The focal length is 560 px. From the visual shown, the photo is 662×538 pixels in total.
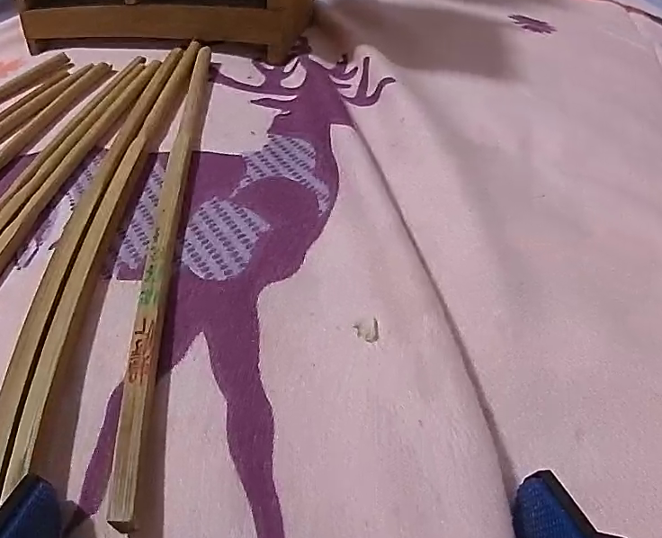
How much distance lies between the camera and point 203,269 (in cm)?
14.4

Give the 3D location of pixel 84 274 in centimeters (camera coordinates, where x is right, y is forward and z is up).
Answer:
(-6.6, 13.9, -0.1)

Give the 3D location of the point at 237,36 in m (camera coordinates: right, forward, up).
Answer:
(-0.039, 0.224, 0.102)

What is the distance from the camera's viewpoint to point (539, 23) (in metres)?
0.270

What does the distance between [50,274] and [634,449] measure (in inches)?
6.24

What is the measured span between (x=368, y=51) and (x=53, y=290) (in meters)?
0.154

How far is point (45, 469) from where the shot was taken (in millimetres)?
106

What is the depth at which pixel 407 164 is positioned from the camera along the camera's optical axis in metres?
0.172

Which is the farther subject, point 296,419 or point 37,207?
point 37,207

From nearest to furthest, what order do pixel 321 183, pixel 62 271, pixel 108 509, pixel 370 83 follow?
1. pixel 108 509
2. pixel 62 271
3. pixel 321 183
4. pixel 370 83

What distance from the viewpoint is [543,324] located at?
0.446 ft

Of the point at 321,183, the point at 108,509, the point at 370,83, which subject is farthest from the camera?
the point at 370,83

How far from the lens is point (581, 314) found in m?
0.139

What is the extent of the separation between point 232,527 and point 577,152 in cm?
17.2

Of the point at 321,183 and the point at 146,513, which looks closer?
the point at 146,513

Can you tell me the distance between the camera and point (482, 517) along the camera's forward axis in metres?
0.103

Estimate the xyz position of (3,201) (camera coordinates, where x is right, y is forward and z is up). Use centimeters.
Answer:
(-10.7, 15.9, 2.5)

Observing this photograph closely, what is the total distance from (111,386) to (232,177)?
0.252ft

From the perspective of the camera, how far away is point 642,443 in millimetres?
114

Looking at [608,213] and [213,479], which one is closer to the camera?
[213,479]

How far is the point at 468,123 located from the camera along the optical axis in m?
0.195

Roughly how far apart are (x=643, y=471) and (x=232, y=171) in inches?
5.68
